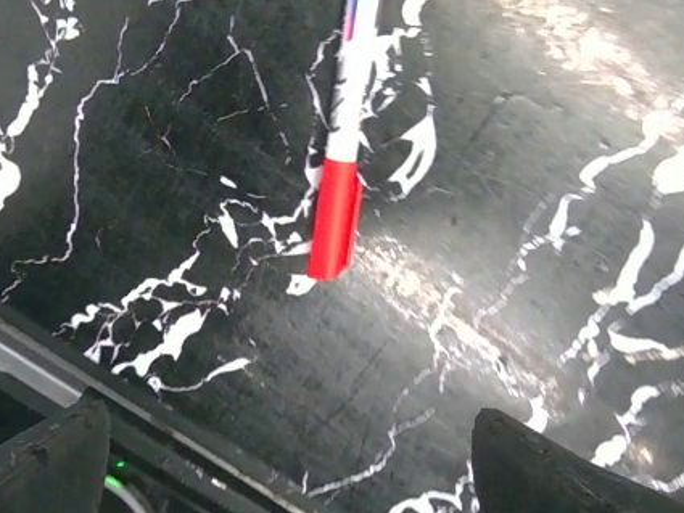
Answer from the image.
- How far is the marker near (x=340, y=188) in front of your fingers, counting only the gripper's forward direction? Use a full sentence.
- Ignoring sideways offset, the marker near (x=340, y=188) is ahead of the fingertips along the gripper's axis by 10.4 cm.
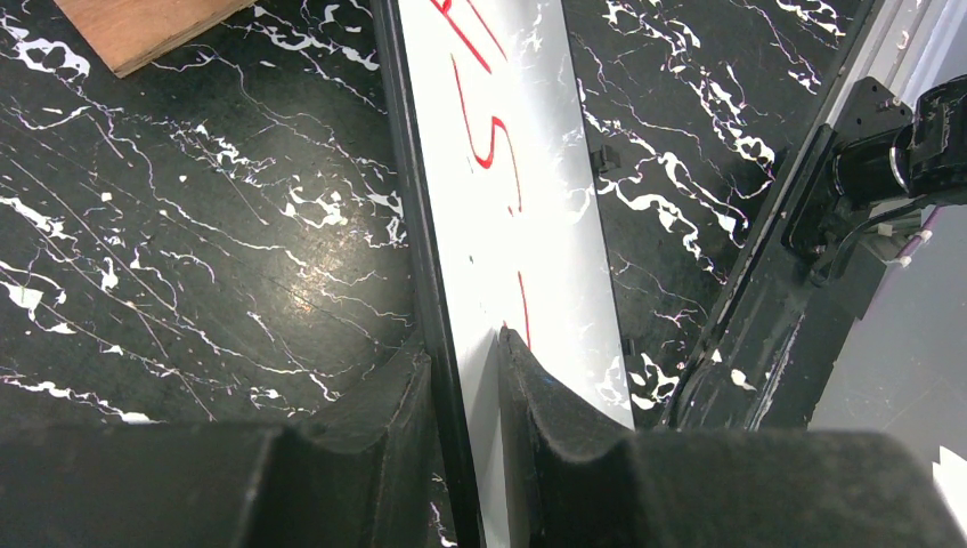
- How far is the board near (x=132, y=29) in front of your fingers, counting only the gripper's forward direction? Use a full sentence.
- Ignoring sideways offset, the board near (x=132, y=29) is ahead of the fingertips along the gripper's axis by 25.1 cm.
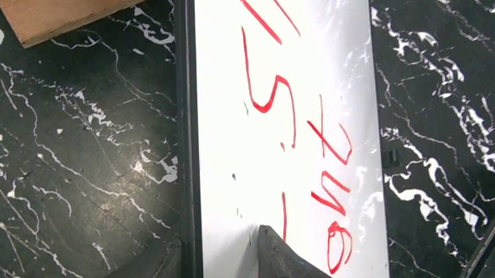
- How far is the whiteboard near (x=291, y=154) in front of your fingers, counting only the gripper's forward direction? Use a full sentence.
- Ignoring sideways offset, the whiteboard near (x=291, y=154) is ahead of the fingertips along the gripper's axis by 5.3 cm.
